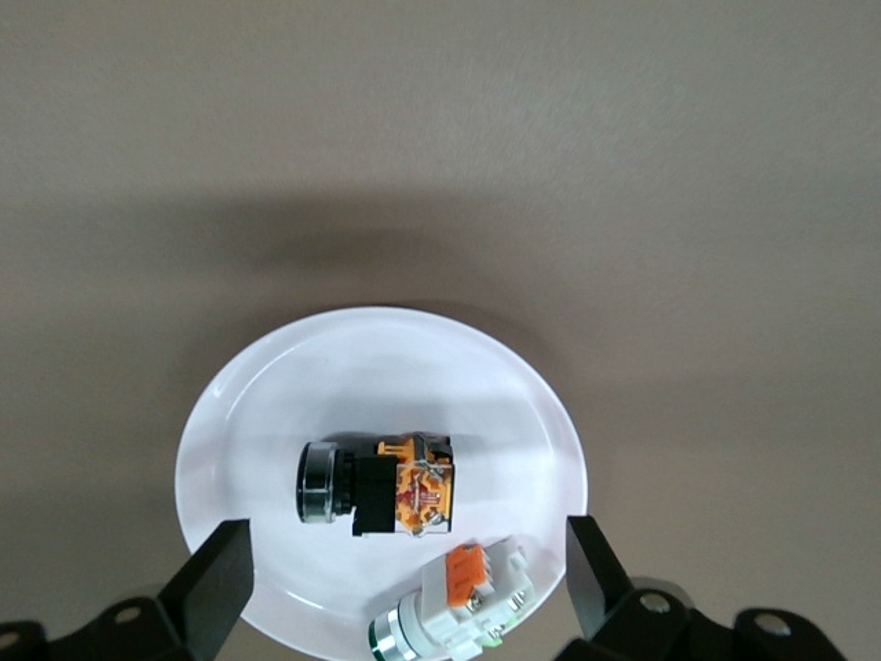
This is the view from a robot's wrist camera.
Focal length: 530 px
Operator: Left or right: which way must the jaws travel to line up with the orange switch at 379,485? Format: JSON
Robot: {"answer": "left"}
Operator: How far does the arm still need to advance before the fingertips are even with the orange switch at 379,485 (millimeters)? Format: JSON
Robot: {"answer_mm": 62}
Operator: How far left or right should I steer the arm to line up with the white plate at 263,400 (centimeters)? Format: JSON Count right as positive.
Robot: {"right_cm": -6.9}
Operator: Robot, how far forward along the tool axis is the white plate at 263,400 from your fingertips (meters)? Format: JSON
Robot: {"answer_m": 0.079}
